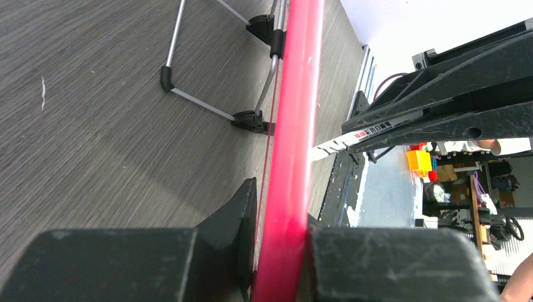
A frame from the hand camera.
Question: sideways offset the red bar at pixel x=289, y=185 vs gripper
(Unit: millimeters) Format: JSON Use signs: + is left.
Answer: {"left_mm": -8}

